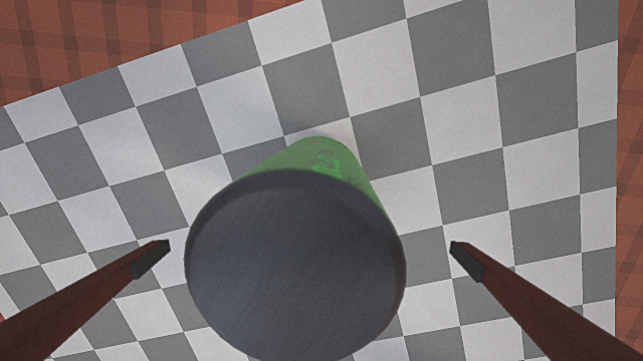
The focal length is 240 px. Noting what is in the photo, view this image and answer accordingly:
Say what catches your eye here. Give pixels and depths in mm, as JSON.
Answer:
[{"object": "can", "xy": [296, 257], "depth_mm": 65}]

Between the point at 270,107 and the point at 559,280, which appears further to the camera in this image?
the point at 559,280

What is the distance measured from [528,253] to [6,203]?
17.00 inches

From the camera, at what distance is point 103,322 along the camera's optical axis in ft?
0.761

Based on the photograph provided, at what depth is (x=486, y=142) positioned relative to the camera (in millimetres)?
173

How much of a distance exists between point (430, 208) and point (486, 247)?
0.189 feet

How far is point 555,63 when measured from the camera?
0.158m

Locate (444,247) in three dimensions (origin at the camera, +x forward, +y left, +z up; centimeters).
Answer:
(19.5, -9.9, -5.4)

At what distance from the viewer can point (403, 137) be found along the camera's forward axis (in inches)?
6.89

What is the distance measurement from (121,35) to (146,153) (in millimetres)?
82

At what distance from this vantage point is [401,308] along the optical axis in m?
0.212

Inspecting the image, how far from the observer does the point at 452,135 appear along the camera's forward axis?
0.173 m

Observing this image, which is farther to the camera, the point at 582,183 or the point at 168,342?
the point at 168,342

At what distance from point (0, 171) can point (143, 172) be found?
4.74 inches

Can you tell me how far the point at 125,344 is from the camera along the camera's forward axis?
238 mm

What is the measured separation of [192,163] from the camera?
7.39 inches

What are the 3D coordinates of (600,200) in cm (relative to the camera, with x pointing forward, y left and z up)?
(17.9, -20.6, -1.4)

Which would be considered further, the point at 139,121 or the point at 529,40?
the point at 139,121
